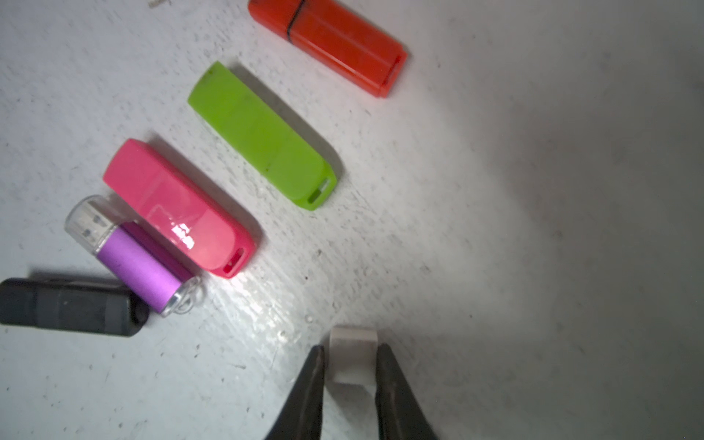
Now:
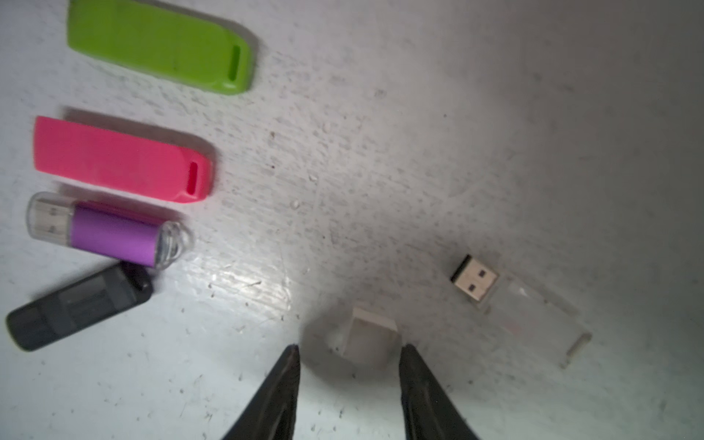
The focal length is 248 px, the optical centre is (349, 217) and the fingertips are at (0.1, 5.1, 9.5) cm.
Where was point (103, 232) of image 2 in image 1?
[132, 260]
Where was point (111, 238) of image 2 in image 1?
[135, 269]
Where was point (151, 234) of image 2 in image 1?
[173, 285]
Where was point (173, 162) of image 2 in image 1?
[224, 240]
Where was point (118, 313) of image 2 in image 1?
[103, 334]
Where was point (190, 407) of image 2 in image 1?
out of view
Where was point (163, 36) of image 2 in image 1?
[270, 138]
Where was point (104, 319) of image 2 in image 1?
[87, 333]
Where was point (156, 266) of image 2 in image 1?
[161, 312]
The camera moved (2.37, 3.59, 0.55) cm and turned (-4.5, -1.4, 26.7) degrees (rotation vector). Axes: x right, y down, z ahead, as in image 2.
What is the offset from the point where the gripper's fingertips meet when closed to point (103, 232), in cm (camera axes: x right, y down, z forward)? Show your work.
In image 1: (132, 260)
Lens distortion: small
Without the rotation = (132, 260) rotated by (4.5, 1.4, -26.7) degrees = (183, 327)
Shift in y = 327 - 232 = 95 px
Pixels from centre = 327 - 217 = 110 px
Depth = (focal length × move down - pixels from centre × move ahead) / shift = (248 × 3.59 - 110 × 0.55) / 95 = (890.32 - 60.5) / 95 = 829.82 / 95 = 8.7 cm
Right of the camera = (x - centre x) × depth / focal length = (103 - 349) × 8.7 / 248 = -8.6 cm
Down from the camera = (y - centre y) × depth / focal length = (232 - 217) × 8.7 / 248 = 0.5 cm
From the fingertips = (right, down, depth) - fingertips = (-8.6, 0.5, 8.7) - (0.1, 5.1, 9.5) = (-8.7, -4.6, -0.8) cm
Between the fingers? no
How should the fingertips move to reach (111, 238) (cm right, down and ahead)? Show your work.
In image 1: (135, 269)
Lens distortion: small
Without the rotation = (135, 269) rotated by (4.5, 1.4, -26.7) degrees = (190, 334)
Shift in y = 334 - 238 = 96 px
Pixels from centre = 334 - 217 = 117 px
Depth = (focal length × move down - pixels from centre × move ahead) / shift = (248 × 3.59 - 117 × 0.55) / 96 = (890.32 - 64.35) / 96 = 825.97 / 96 = 8.6 cm
Right of the camera = (x - centre x) × depth / focal length = (111 - 349) × 8.6 / 248 = -8.3 cm
Down from the camera = (y - centre y) × depth / focal length = (238 - 217) × 8.6 / 248 = 0.7 cm
From the fingertips = (right, down, depth) - fingertips = (-8.3, 0.7, 8.6) - (0.1, 5.1, 9.5) = (-8.4, -4.4, -0.9) cm
Between the fingers? no
